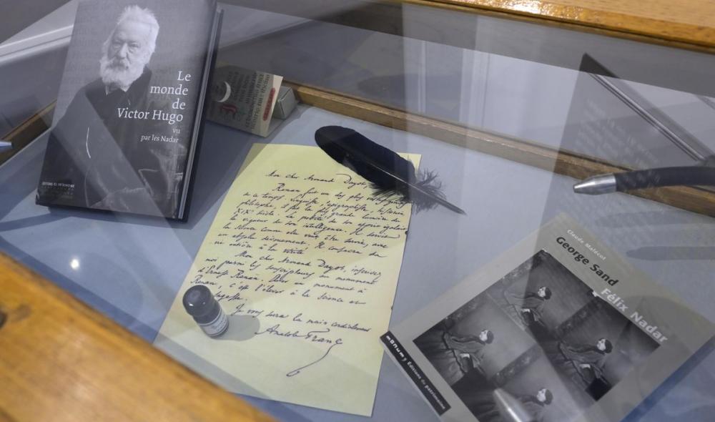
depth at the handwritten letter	93.4 centimetres
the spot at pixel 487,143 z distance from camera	100.1 centimetres
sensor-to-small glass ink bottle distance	88.7 centimetres
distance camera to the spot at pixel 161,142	104.8 centimetres
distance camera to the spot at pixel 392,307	90.2 centimetres
